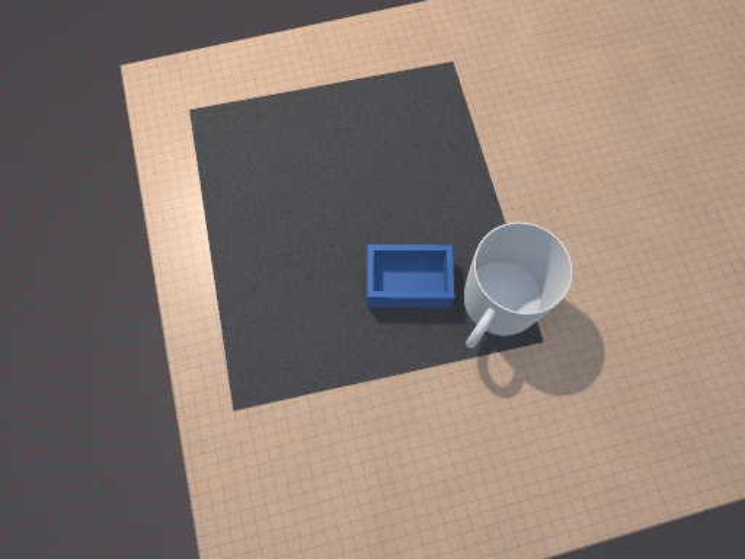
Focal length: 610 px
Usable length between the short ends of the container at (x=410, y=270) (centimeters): 7.9
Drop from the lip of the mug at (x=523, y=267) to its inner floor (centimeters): 9.3
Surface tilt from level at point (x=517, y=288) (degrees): 0
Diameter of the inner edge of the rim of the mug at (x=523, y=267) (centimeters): 9.1
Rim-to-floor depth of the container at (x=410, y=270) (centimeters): 3.0
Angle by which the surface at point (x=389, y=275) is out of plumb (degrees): 90
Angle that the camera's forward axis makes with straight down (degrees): 19
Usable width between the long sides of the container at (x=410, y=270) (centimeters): 4.7
